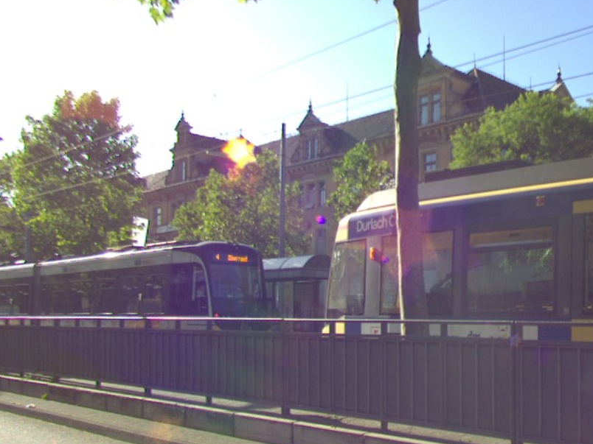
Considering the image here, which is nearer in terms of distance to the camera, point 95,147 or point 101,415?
point 101,415

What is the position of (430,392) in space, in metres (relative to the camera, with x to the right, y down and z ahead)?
(1.06, 1.32, 5.75)

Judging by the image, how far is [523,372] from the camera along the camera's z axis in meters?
5.01

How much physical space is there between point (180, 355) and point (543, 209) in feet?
15.9

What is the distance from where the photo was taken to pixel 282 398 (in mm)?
7176

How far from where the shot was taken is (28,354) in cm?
1254

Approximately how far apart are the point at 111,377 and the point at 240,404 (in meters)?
2.62

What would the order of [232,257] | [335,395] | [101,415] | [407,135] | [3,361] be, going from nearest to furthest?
[335,395] < [407,135] < [101,415] < [3,361] < [232,257]

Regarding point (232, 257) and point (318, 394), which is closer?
point (318, 394)

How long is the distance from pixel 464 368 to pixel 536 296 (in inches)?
192

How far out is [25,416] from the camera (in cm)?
1076

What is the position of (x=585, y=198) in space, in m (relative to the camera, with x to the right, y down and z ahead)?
(3.60, -0.32, 8.81)

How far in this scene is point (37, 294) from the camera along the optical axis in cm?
3198

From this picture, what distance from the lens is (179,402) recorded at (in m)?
8.76

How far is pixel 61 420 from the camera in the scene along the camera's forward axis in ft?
32.3

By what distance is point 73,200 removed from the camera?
39.7m

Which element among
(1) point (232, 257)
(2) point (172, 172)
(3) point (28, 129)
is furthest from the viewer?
(2) point (172, 172)

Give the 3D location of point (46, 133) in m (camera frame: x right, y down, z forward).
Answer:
(-12.08, -4.12, 40.59)

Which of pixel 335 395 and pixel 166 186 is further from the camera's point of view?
pixel 166 186

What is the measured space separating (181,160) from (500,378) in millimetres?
75784

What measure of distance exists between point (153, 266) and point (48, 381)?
1241 centimetres

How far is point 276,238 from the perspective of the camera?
4629cm

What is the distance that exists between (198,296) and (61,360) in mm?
11050
